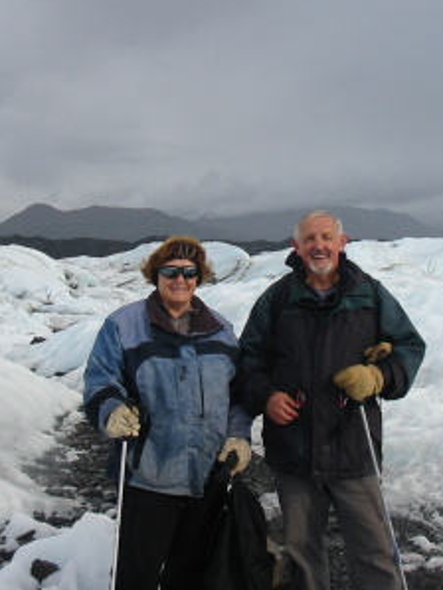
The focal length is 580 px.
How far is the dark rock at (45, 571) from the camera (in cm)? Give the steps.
Endpoints: (34, 579), (55, 563)
Real span ≈ 21.5 cm
Span in pixels = √((55 - 34)² + (579 - 563)²) = 26 px
Distance from the camera = focal length · real span / span in pixels = 580 · 21.5 / 26 = 479.6 cm
